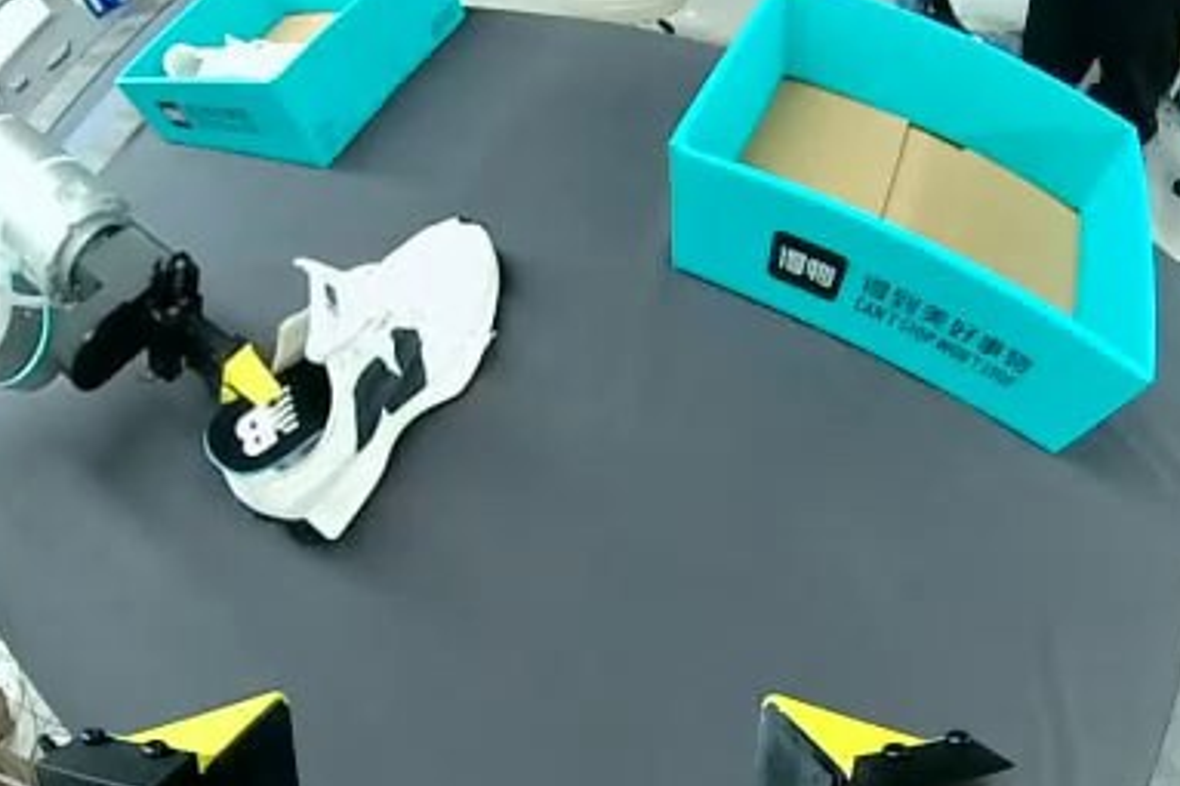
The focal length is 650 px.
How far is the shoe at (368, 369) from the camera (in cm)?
50.3
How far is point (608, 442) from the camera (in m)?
0.48
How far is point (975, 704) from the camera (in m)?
0.36
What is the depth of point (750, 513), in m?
0.44
